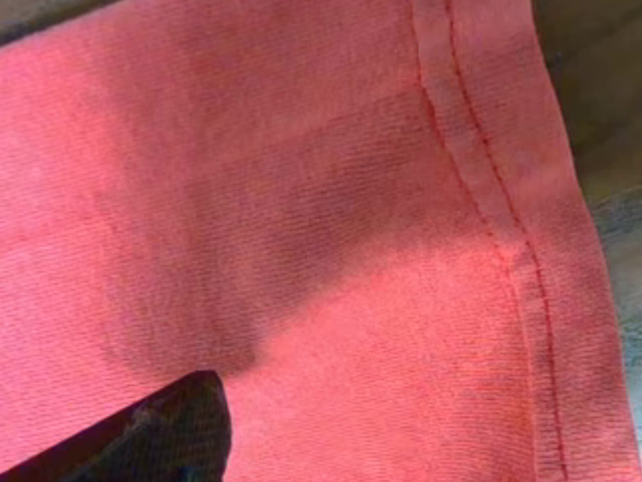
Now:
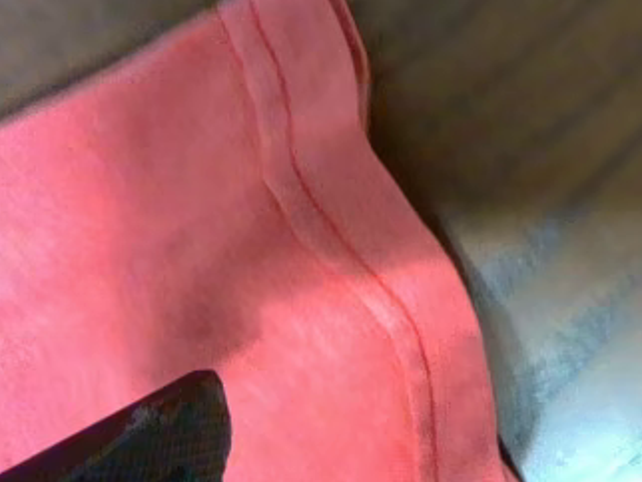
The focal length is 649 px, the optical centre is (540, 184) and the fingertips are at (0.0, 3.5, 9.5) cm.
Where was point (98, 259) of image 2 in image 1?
[221, 150]
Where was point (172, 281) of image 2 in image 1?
[302, 180]
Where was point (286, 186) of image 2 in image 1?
[443, 89]
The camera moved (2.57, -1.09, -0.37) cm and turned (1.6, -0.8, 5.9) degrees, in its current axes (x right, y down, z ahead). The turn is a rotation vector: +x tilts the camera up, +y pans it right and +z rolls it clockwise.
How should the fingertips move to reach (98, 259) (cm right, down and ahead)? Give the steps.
Match in image 1: (221, 150)
Lens distortion: small
Without the rotation = (221, 150) rotated by (-1.6, 0.8, -5.9) degrees = (231, 201)
Disparity in x = 231 - 98 = 133 px
Pixels from centre = 231 - 540 = -309 px
Depth = (focal length * move right - pixels from centre * move ahead) / disparity = (649 * 2.57 - (-309) * (-0.37)) / 133 = (1667.93 - 114.33) / 133 = 1553.6 / 133 = 11.7 cm
Right of the camera = (x - centre x) * depth / focal length = (98 - 540) * 11.7 / 649 = -8.0 cm
Down from the camera = (y - centre y) * depth / focal length = (259 - 184) * 11.7 / 649 = 1.4 cm
From the fingertips = (right, down, depth) - fingertips = (-8.0, 1.4, 11.7) - (0.0, 3.5, 9.5) = (-8.0, -2.1, 2.2) cm
Would the fingertips close on that exact spot? no
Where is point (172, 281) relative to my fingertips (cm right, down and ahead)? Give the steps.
Match in image 1: (302, 180)
Lens distortion: small
Without the rotation = (302, 180) rotated by (-1.6, 0.8, -5.9) degrees = (314, 222)
Disparity in x = 314 - 172 = 142 px
Pixels from centre = 314 - 540 = -226 px
Depth = (focal length * move right - pixels from centre * move ahead) / disparity = (649 * 2.57 - (-226) * (-0.37)) / 142 = (1667.93 - 83.62) / 142 = 1584.31 / 142 = 11.2 cm
Right of the camera = (x - centre x) * depth / focal length = (172 - 540) * 11.2 / 649 = -6.4 cm
Down from the camera = (y - centre y) * depth / focal length = (281 - 184) * 11.2 / 649 = 1.7 cm
From the fingertips = (right, down, depth) - fingertips = (-6.4, 1.7, 11.2) - (0.0, 3.5, 9.5) = (-6.4, -1.8, 1.7) cm
Would the fingertips close on that exact spot? no
